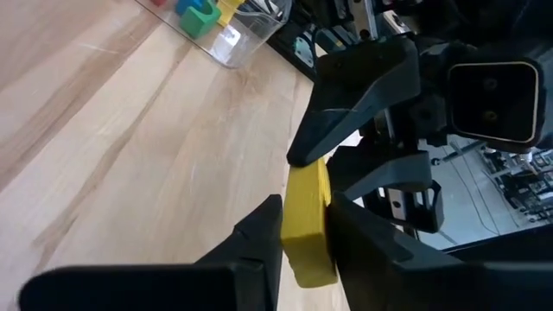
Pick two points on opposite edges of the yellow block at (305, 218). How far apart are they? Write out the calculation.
Actual span: about 4.9 cm
Edge pixels: (302, 167), (311, 287)
Span in pixels = sqrt((311 - 302)^2 + (287 - 167)^2) = 120 px
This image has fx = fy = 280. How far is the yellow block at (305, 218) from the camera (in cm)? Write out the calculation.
Distance = focal length * actual span / span in pixels = 280 * 4.9 / 120 = 11.4 cm
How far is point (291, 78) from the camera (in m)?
0.551
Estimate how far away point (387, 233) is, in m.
0.073
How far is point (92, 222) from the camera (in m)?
0.217
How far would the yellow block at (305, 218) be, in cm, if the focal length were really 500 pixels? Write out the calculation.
Distance = focal length * actual span / span in pixels = 500 * 4.9 / 120 = 20.4 cm
